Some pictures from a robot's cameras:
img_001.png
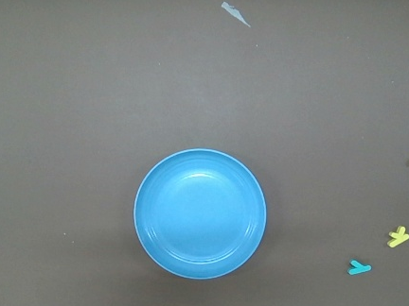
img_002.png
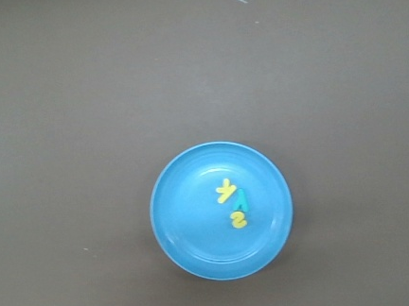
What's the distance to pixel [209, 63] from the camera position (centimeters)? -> 53.1
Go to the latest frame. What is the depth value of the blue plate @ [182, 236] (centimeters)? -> 52.7
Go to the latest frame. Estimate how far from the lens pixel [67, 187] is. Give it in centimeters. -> 54.6
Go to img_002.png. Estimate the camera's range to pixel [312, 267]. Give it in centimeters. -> 52.6
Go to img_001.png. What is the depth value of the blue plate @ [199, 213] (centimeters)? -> 55.9
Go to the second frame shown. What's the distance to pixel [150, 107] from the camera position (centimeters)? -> 53.7
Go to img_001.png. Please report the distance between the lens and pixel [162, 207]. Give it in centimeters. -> 55.8
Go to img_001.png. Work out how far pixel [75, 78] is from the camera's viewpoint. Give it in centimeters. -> 56.7
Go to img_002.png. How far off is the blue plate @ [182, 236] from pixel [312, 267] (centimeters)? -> 19.6
